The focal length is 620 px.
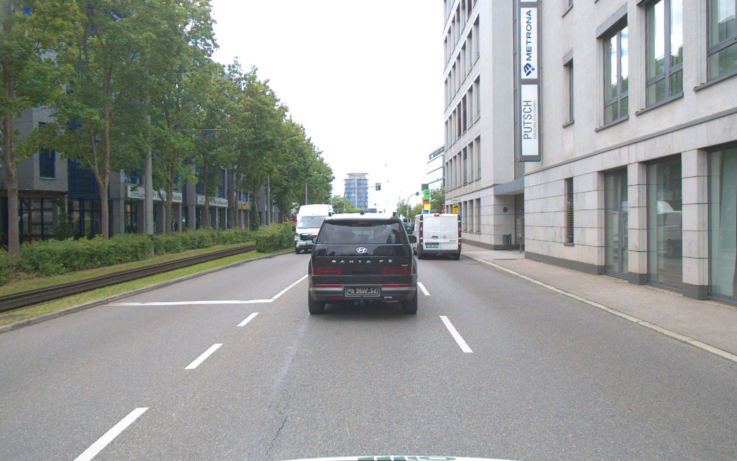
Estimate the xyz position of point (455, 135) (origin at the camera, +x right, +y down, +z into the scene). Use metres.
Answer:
(6.45, -6.93, 49.51)

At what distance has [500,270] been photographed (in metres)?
20.8

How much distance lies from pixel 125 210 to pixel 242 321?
37.6 meters

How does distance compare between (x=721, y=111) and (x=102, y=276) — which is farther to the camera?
(x=102, y=276)

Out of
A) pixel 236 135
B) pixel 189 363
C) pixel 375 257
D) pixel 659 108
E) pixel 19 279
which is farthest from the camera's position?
pixel 236 135

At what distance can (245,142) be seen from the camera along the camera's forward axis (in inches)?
1851

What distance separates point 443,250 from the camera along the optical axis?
26384 mm

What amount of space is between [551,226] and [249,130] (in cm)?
3365

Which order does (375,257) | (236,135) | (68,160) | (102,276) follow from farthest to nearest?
1. (236,135)
2. (68,160)
3. (102,276)
4. (375,257)

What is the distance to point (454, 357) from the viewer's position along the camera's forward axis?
7.30 meters

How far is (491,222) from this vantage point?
33491 mm

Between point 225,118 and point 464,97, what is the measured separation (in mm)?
16531

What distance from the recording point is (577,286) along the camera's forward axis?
1474 cm

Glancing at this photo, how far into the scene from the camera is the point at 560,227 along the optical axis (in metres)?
20.9

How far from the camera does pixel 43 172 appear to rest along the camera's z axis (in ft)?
108

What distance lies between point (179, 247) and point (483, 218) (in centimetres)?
1697

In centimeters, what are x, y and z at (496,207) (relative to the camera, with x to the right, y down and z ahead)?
(644, -98, 3258)

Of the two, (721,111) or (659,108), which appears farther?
(659,108)

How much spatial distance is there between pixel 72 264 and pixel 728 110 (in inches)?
771

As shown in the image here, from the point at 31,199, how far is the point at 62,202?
1.44 m

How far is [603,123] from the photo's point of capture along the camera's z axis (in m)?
17.3

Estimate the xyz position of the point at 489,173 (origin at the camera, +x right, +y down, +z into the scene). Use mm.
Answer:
(6248, -2717, 33488)

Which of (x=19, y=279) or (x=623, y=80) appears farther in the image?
(x=19, y=279)
